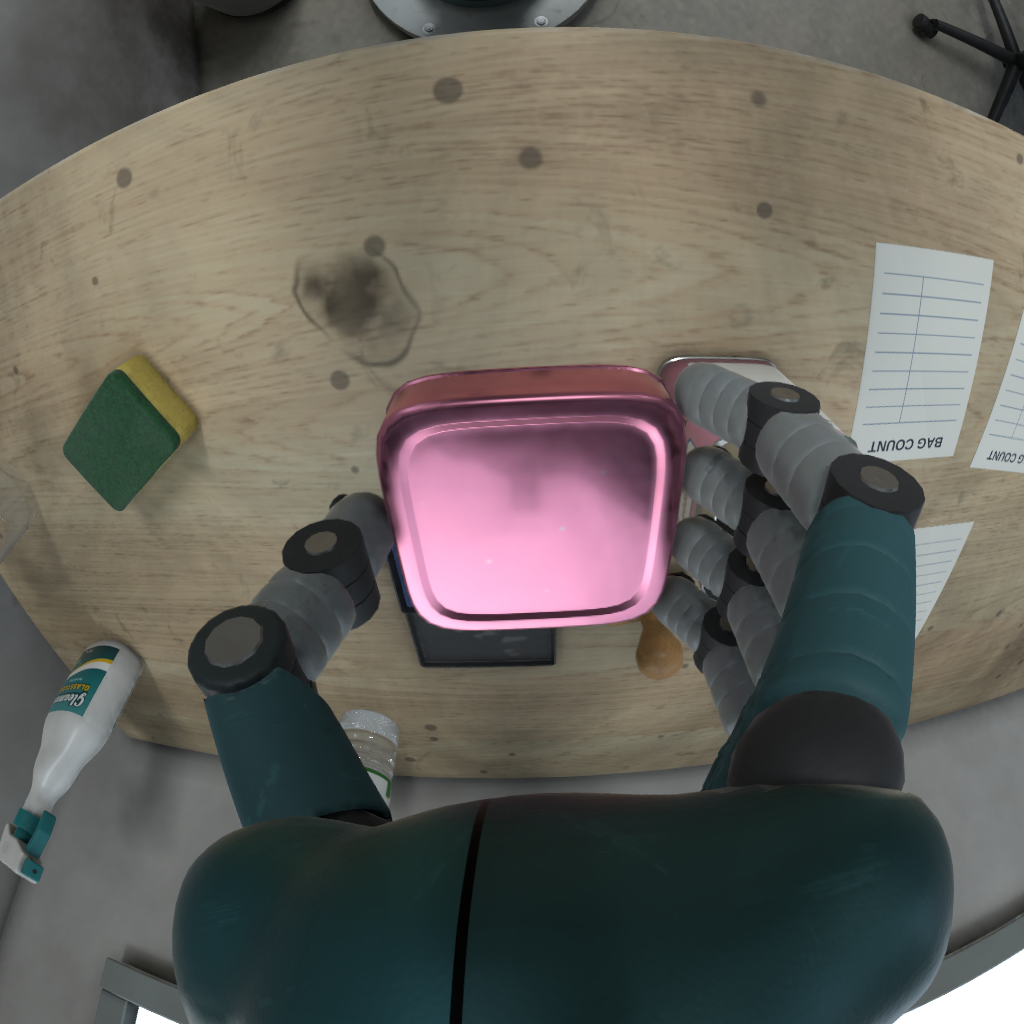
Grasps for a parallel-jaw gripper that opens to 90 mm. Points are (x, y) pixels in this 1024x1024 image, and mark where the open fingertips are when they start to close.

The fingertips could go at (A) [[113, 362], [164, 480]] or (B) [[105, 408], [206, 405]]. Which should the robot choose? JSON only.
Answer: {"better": "A", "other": "finger_hits_object"}

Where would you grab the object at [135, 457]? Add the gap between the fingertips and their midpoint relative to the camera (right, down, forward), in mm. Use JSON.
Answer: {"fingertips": [[94, 384], [175, 474]], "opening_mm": 87, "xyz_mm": [-252, -55, 290]}

